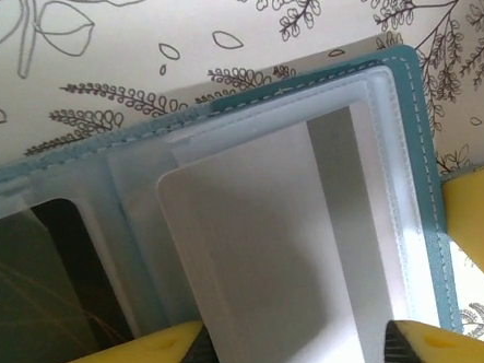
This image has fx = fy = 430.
<question>Fingertip proximity: the white credit card at pixel (269, 271) or the dark card at pixel (16, 294)?</question>
<answer>white credit card</answer>
